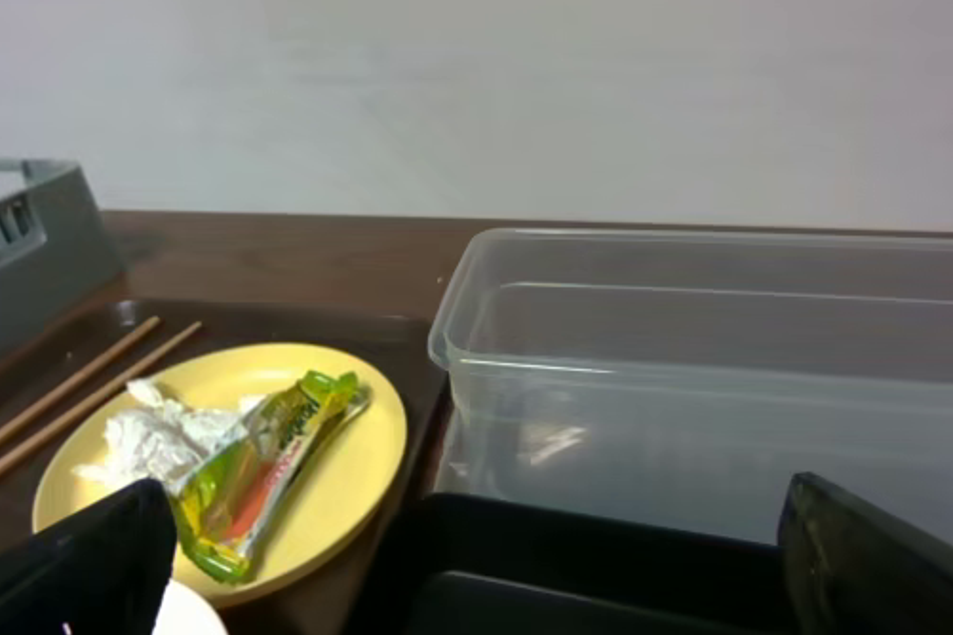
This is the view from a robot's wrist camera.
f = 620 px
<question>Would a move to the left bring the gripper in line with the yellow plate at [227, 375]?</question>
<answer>Yes.</answer>
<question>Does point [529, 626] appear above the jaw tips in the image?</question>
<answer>No.</answer>
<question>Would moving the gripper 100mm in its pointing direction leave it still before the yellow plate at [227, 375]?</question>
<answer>Yes.</answer>
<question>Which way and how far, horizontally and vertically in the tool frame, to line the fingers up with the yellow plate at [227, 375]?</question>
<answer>Left 155mm; down 134mm.</answer>
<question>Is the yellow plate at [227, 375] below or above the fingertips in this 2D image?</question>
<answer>Above.</answer>
